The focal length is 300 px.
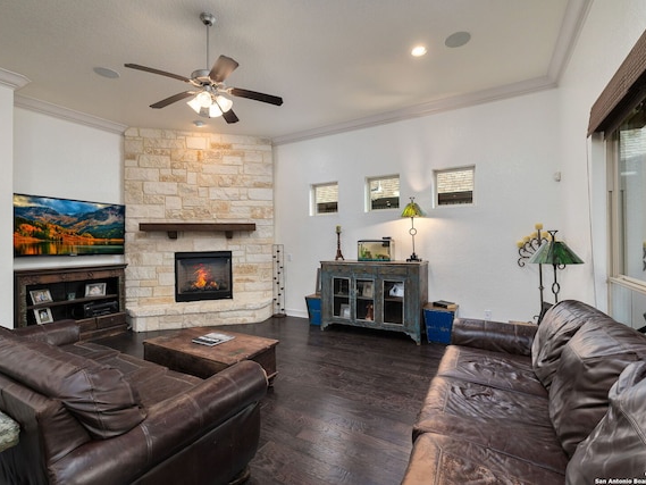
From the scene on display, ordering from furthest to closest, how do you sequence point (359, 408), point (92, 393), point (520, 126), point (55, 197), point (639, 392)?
point (55, 197) → point (520, 126) → point (359, 408) → point (92, 393) → point (639, 392)

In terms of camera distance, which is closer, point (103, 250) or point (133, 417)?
point (133, 417)

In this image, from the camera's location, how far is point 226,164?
17.1 ft

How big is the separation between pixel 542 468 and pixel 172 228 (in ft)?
16.6

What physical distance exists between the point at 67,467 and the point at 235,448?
0.76 metres

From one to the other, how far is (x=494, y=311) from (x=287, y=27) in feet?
12.9

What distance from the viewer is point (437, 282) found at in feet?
13.7

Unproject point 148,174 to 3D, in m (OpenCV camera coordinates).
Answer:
(-2.85, -1.11, 4.93)

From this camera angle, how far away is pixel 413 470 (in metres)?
1.08

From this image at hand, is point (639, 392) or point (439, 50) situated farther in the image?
point (439, 50)

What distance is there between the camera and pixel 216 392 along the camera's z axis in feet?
4.76

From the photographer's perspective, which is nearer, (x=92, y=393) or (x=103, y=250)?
(x=92, y=393)

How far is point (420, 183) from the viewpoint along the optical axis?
4228mm

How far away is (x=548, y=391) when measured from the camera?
1.63 metres

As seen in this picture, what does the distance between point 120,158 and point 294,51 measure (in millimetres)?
3609

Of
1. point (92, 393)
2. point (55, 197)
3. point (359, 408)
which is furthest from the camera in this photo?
point (55, 197)

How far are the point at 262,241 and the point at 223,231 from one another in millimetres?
696

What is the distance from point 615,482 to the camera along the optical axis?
0.78 m

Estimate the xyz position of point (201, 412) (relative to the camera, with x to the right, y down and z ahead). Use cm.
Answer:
(-55, 77, 136)

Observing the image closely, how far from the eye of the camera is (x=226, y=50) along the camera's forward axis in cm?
300

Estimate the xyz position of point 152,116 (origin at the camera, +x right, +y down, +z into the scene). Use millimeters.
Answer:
(-2540, -1884, 4504)

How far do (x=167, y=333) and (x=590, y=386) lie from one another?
15.5ft

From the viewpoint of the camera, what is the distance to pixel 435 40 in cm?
281
